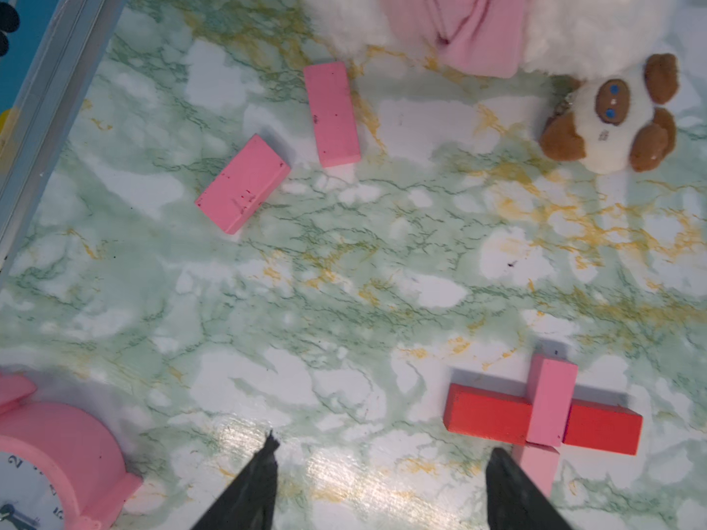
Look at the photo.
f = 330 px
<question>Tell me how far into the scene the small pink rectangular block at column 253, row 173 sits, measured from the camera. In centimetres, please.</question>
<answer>It's roughly 22.0 centimetres from the lens.</answer>
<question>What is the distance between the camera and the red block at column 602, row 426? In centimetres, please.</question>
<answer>26.0 centimetres or so.</answer>
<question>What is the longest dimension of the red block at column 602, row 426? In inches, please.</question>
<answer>It measures roughly 2.3 inches.</answer>
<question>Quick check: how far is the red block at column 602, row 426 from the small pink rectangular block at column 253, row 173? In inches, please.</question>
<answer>Straight line: 12.4 inches.</answer>
